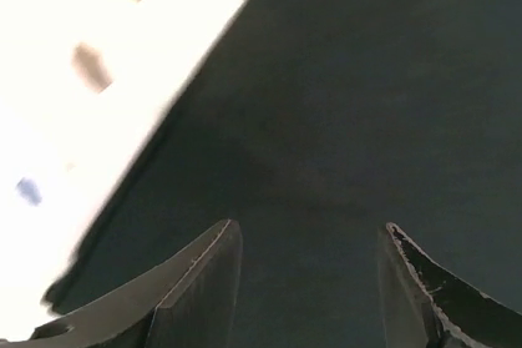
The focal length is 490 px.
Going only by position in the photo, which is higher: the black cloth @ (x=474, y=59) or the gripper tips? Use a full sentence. The black cloth @ (x=474, y=59) is higher in the photo.
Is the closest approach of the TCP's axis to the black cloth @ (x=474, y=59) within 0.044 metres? No
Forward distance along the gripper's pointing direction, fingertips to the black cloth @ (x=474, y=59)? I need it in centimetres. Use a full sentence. Ignoring sideways offset, the black cloth @ (x=474, y=59) is ahead of the fingertips along the approach axis by 11.5 centimetres.
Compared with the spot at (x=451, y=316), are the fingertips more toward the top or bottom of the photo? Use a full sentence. The fingertips are closer to the top edge than the spot at (x=451, y=316).
